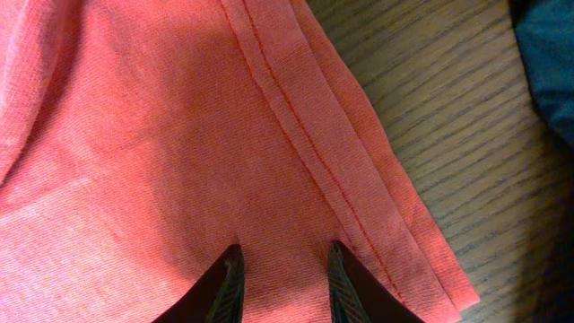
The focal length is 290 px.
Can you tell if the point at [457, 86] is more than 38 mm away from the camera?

yes

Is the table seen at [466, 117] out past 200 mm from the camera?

no

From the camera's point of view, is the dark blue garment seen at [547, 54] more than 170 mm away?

no

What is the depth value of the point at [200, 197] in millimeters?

~96 mm

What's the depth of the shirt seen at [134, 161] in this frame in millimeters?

~94 mm

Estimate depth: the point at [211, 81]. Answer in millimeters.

~91 mm

